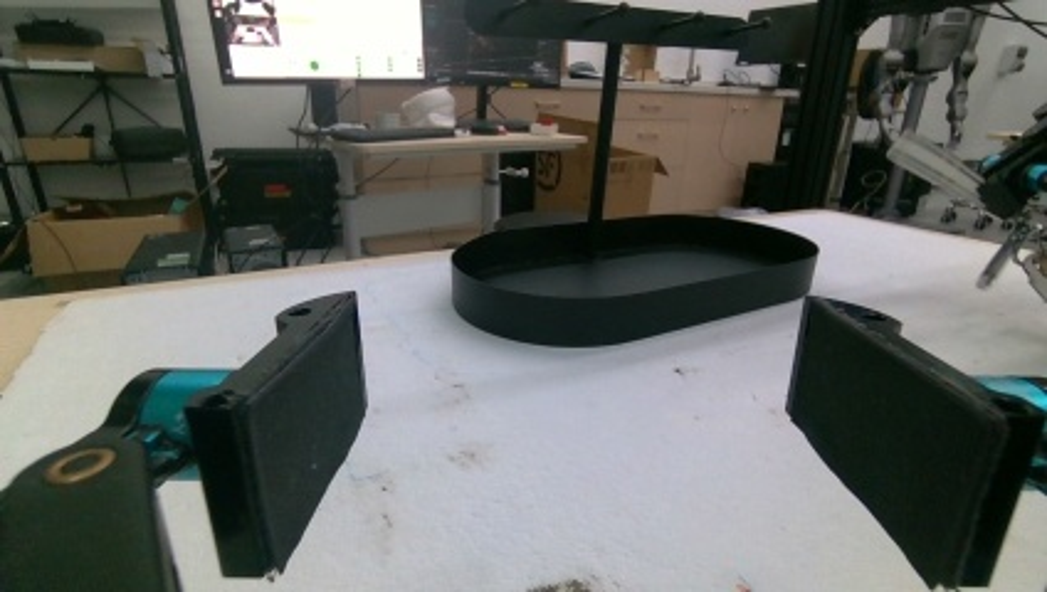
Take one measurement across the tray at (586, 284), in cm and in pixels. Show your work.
Physical size ≈ 25.6 cm
Edge pixels: (452, 297), (813, 262)
Apparent size = √((813 - 452)² + (297 - 262)²) = 363 px
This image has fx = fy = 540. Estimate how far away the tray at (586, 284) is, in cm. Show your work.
Depth = focal length × physical size / apparent size = 540 × 25.6 / 363 = 38.1 cm
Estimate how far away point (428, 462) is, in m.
0.210
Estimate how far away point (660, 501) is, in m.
0.193
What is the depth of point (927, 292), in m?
0.443
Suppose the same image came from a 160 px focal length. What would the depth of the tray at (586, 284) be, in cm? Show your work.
Depth = focal length × physical size / apparent size = 160 × 25.6 / 363 = 11.3 cm
